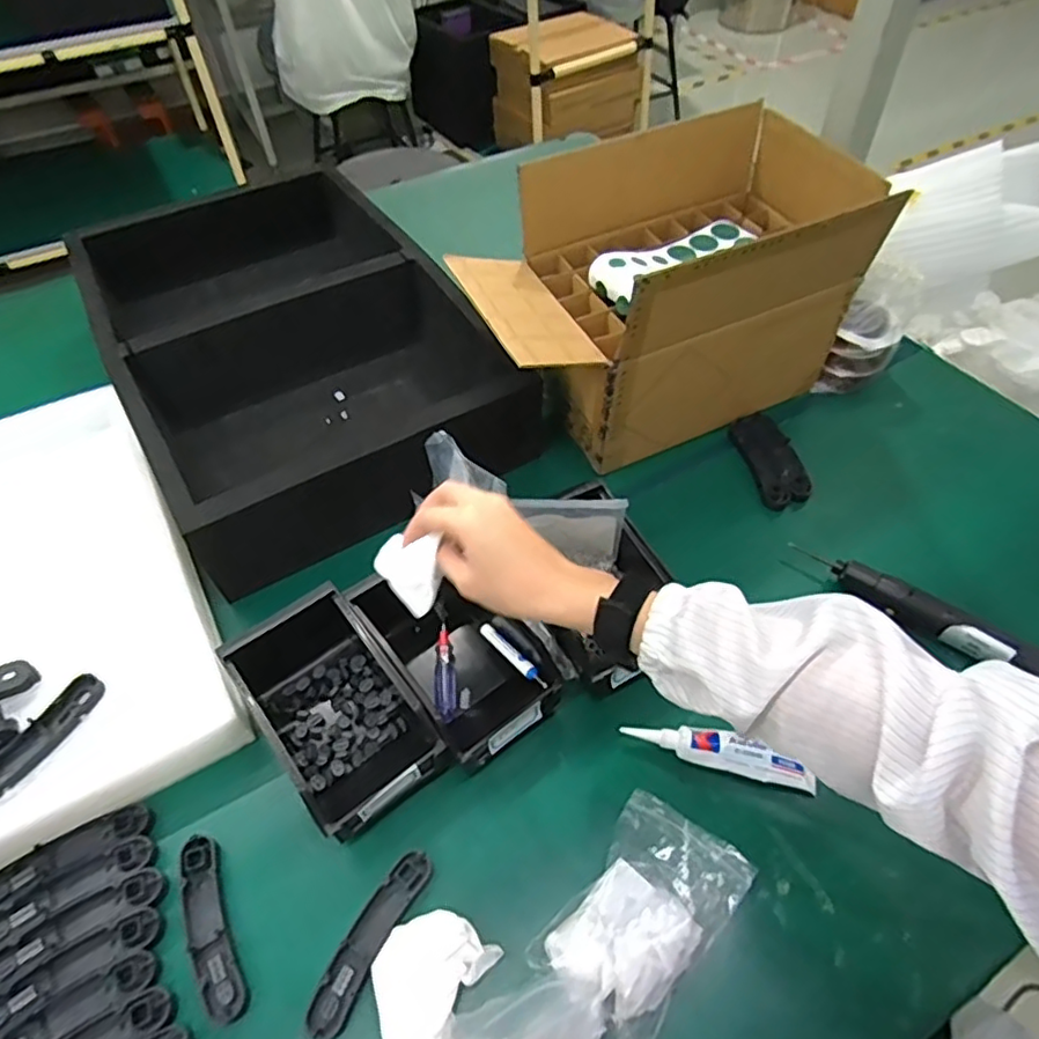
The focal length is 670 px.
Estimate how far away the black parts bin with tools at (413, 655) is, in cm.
57.1
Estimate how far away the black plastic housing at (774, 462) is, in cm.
74.4
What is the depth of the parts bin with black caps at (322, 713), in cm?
54.1
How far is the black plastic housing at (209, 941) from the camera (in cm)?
47.3
